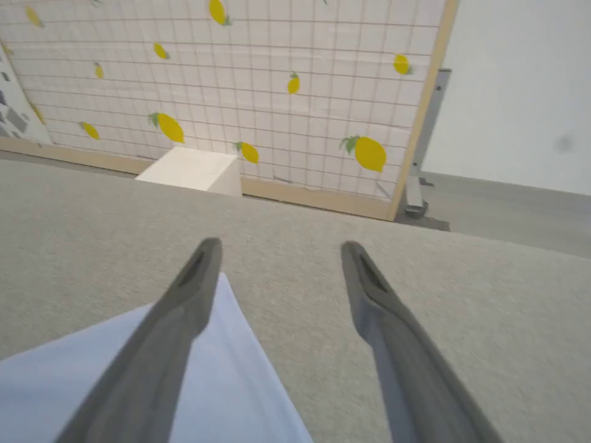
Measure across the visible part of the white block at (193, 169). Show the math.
Actual size ≈ 26.1 cm
Edge pixels: (153, 163), (240, 176)
Apparent size = √((240 - 153)² + (176 - 163)²) = 88 px
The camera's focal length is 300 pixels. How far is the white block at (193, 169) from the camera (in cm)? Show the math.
Depth = focal length × actual size / apparent size = 300 × 26.1 / 88 = 89.0 cm
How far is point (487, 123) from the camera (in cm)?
79.9
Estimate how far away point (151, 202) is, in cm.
36.5
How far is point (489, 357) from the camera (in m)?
0.207
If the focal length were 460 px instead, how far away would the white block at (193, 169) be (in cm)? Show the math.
Depth = focal length × actual size / apparent size = 460 × 26.1 / 88 = 136.4 cm
